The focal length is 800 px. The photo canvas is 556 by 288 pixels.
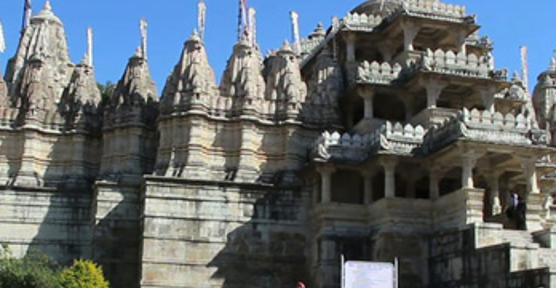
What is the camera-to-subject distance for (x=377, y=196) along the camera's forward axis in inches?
1335

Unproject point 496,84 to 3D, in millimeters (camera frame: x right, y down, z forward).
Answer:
(9328, -2558, 34668)

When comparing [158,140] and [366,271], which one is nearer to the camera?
[366,271]

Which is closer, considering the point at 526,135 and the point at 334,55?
the point at 526,135

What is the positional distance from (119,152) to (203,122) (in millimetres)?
4750

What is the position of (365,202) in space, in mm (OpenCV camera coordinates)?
(3556, 2390, 32774)

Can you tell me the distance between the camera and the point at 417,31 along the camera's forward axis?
37.2 meters

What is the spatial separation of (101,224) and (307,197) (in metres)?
9.01

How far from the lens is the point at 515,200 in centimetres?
3290

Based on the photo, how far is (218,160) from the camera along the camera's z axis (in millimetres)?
35882

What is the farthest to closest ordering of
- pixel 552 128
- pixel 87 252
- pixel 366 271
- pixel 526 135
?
pixel 552 128 → pixel 87 252 → pixel 526 135 → pixel 366 271

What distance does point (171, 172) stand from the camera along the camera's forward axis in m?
34.9

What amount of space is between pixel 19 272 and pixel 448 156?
1616 cm

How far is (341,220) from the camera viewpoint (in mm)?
32309

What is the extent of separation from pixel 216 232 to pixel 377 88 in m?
9.51

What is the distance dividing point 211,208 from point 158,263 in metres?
3.21

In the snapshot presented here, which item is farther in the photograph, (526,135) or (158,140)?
(158,140)

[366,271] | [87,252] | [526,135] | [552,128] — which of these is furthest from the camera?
[552,128]

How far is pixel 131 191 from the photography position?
115ft

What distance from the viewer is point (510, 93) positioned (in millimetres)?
39913

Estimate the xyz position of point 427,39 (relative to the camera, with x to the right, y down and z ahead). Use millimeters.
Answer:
(7128, -4994, 38617)

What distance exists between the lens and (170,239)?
32.4m

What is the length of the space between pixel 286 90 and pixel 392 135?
7.69m
